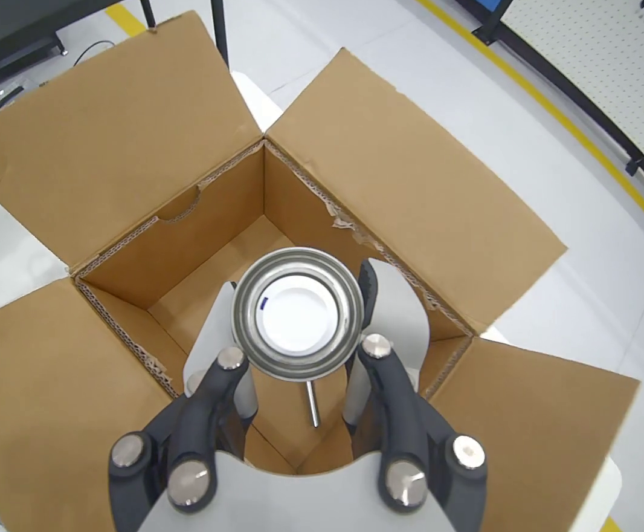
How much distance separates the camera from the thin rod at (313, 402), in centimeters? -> 36.8 centimeters.
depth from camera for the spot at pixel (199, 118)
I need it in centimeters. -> 27.3 centimeters.
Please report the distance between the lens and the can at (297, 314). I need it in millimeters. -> 92 millimeters.
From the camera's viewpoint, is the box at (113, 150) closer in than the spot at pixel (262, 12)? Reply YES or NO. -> YES.
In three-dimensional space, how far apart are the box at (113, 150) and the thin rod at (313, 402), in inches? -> 13.5 inches.
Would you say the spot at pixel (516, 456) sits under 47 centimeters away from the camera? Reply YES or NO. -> YES.
